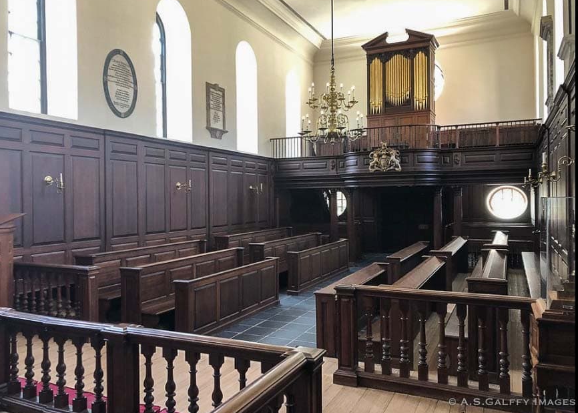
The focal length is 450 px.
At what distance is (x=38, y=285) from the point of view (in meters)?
6.21

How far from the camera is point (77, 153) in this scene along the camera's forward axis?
799 centimetres

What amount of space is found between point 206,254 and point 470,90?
1222cm

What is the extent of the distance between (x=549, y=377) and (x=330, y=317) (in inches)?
96.8

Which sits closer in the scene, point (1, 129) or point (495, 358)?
point (495, 358)

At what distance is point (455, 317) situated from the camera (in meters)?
5.09

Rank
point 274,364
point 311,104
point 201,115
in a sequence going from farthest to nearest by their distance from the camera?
point 201,115, point 311,104, point 274,364

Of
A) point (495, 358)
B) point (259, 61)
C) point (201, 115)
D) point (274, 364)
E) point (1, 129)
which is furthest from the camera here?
point (259, 61)

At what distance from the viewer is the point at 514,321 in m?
6.11

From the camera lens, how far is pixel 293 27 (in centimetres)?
1546

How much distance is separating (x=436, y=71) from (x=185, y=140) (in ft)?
32.5

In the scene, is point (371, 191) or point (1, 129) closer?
point (1, 129)

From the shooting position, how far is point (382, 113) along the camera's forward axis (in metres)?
14.9

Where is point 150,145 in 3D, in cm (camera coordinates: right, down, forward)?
(-300, -132, 974)

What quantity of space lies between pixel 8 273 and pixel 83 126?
3.82 metres

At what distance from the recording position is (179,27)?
1105 cm

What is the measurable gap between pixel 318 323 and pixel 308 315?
256cm

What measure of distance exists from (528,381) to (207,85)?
33.8 ft

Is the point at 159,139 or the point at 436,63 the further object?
the point at 436,63

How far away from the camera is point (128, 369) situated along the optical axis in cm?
308

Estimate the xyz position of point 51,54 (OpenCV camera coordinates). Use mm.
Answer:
(-4328, -2776, 8185)

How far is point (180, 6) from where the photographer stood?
35.7ft

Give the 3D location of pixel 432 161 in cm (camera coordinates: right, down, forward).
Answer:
(393, -122, 1230)
